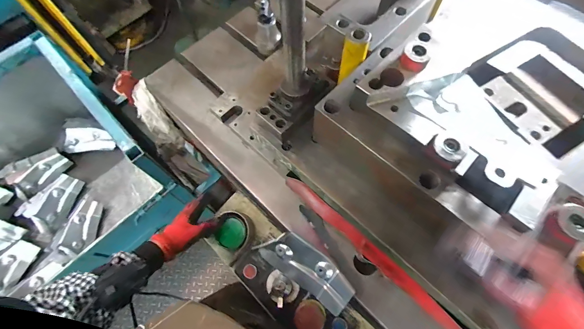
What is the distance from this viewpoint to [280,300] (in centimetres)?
56.9

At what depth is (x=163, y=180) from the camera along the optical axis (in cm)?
87.9

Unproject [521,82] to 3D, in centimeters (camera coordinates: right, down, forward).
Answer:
(52.5, -18.8, 64.9)

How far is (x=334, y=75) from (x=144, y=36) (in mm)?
2517

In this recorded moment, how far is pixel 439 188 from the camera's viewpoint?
39.2 cm

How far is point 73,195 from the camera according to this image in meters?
1.091

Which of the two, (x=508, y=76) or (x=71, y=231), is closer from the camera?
(x=508, y=76)

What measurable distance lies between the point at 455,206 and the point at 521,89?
1.497 feet

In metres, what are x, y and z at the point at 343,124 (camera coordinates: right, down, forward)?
(0.082, -0.064, 0.455)

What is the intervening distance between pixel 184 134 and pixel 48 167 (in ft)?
2.109

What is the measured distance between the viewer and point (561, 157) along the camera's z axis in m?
0.543

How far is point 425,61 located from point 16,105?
132.4 centimetres

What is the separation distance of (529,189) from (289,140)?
371 mm

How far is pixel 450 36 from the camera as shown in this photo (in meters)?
0.637

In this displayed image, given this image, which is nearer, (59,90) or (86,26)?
(59,90)

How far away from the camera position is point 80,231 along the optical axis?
1029mm

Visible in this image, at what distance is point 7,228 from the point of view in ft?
3.350

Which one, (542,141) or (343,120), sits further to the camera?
(542,141)

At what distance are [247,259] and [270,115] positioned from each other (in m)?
0.321

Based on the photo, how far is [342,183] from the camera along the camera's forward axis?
0.503 meters

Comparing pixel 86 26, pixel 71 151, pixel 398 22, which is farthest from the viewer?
pixel 86 26

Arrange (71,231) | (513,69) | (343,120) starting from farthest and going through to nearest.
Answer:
(71,231), (513,69), (343,120)

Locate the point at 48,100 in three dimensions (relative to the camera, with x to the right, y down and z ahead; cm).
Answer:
(-92.6, -24.4, 108.1)
